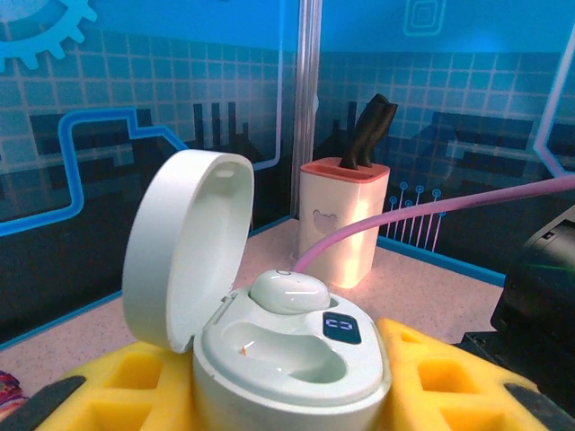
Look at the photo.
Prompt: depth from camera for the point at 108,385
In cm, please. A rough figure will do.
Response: The camera sees the point at 108,385 at a depth of 6 cm.

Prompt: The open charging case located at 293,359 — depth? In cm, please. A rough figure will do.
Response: Seen from the camera, the open charging case located at 293,359 lies at a depth of 7 cm.

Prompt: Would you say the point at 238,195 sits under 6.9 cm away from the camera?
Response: No

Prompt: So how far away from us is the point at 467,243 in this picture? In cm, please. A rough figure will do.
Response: The distance between the camera and the point at 467,243 comes out to 74 cm.

